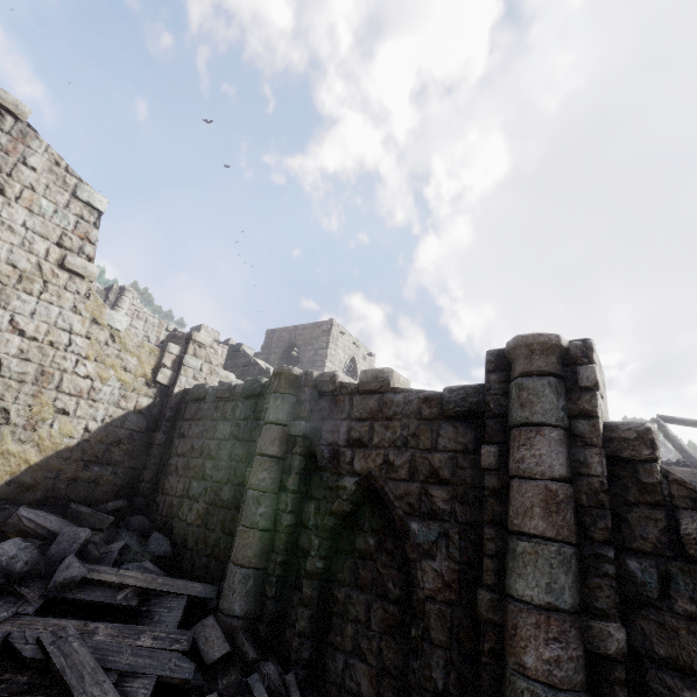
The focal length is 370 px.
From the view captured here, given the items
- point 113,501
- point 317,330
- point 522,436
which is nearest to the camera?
point 522,436

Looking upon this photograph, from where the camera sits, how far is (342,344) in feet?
81.8

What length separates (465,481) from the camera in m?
5.11

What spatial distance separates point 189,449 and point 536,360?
27.1 ft

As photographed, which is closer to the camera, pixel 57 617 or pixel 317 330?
pixel 57 617

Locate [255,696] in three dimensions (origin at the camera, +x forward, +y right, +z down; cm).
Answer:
(488, -125, 471)

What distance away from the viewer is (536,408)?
4466 millimetres

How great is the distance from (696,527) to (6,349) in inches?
464

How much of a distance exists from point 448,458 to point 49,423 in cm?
883

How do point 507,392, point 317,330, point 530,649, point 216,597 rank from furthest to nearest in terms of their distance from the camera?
point 317,330, point 216,597, point 507,392, point 530,649

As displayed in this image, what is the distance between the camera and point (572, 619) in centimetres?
363

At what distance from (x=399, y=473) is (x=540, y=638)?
256 centimetres

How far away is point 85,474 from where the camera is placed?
28.7 ft

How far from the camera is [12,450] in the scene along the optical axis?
7775mm

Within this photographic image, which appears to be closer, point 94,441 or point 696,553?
point 696,553

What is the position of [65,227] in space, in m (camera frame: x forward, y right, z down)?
(9.19, -7.00, -2.96)

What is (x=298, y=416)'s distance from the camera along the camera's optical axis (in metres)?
7.16

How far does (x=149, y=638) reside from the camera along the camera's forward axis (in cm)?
523

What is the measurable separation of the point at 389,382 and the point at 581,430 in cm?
292

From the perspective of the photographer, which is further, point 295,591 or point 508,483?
point 295,591

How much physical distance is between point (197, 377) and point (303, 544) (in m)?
6.64

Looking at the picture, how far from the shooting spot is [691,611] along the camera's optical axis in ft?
11.4

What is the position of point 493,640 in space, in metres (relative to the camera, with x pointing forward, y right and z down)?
(4.03, 1.59, 3.21)
